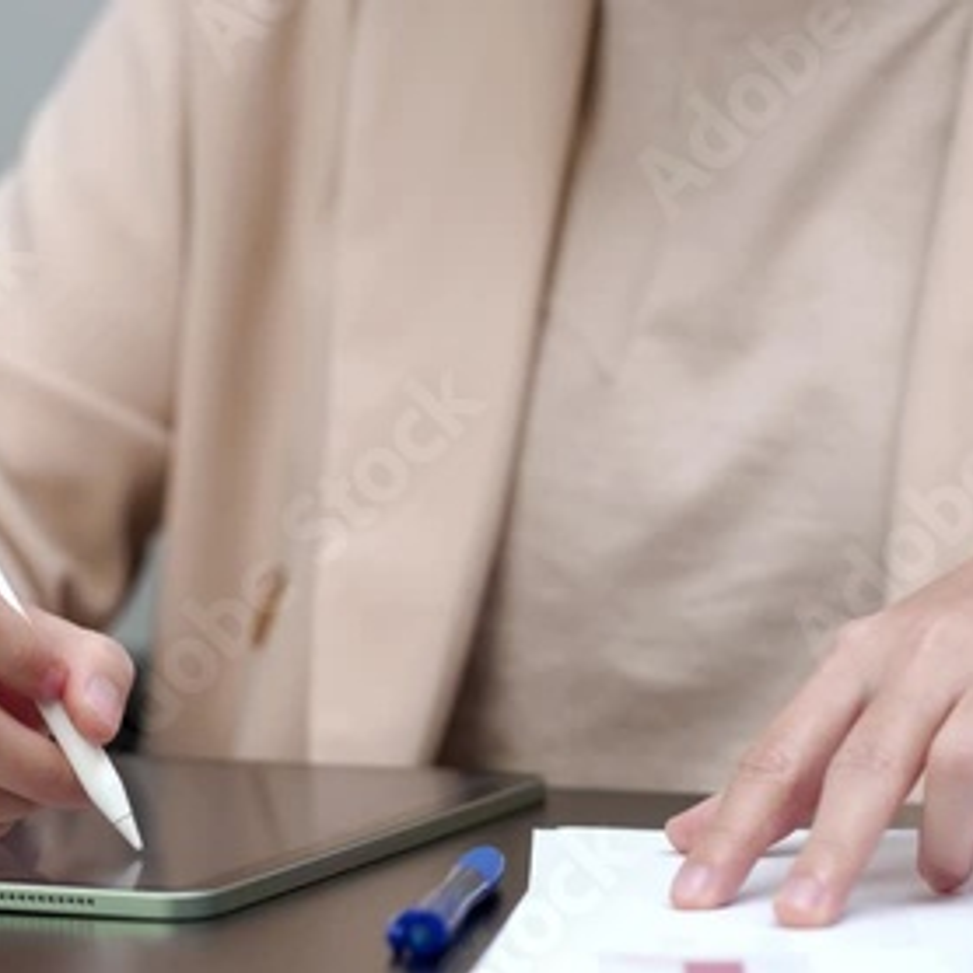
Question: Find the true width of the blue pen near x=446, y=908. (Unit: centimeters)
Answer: 1.1 centimeters

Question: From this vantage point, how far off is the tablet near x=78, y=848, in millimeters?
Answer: 960 millimeters

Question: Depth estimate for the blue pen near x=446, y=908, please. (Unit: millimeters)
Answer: 863 millimeters

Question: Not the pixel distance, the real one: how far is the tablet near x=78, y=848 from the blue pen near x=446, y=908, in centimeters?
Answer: 13.5 centimeters

